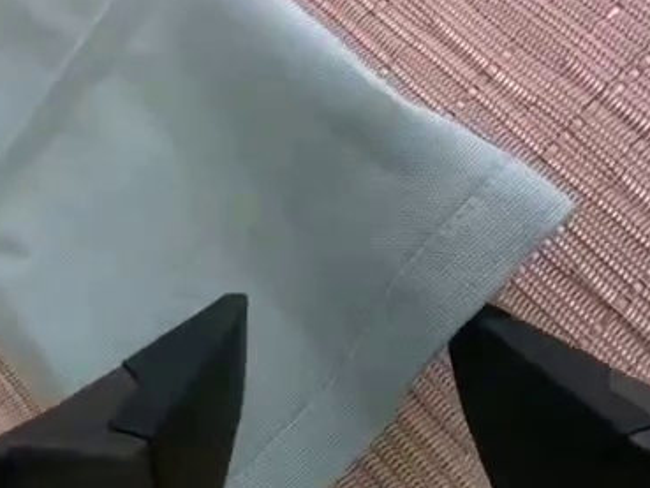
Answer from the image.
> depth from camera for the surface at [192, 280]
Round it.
roughly 15cm
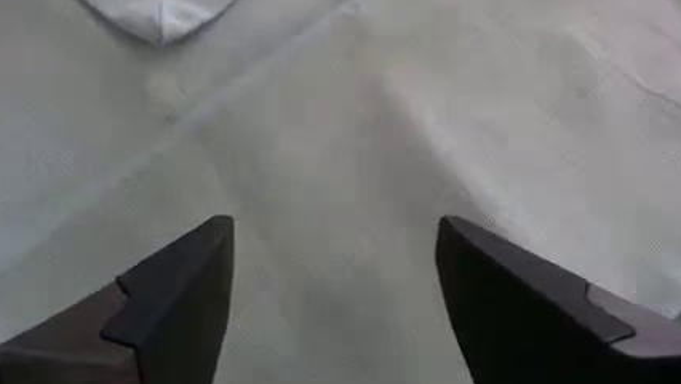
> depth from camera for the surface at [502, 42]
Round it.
roughly 15cm
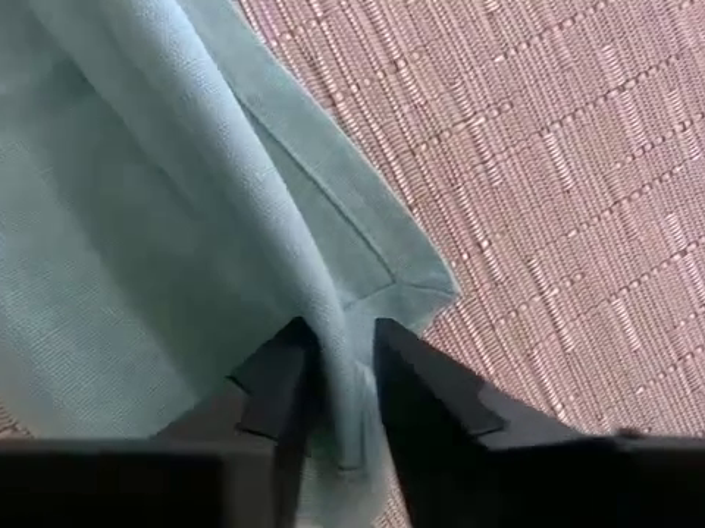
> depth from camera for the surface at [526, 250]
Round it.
roughly 15cm
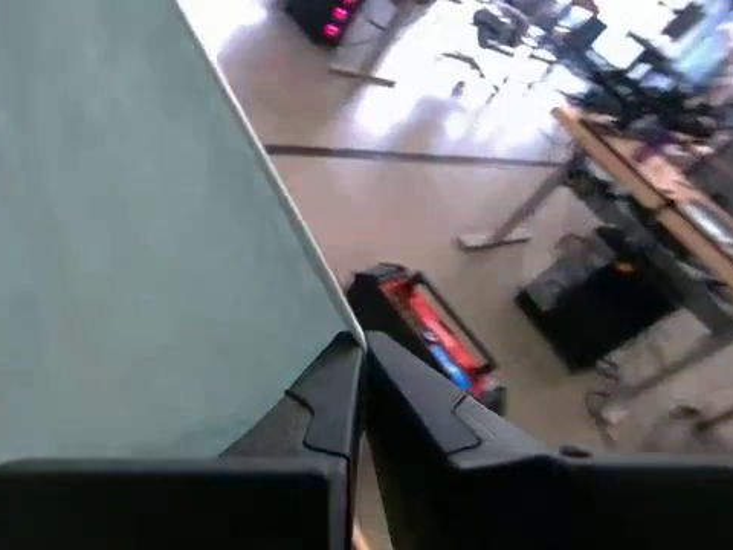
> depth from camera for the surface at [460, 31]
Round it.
roughly 426cm
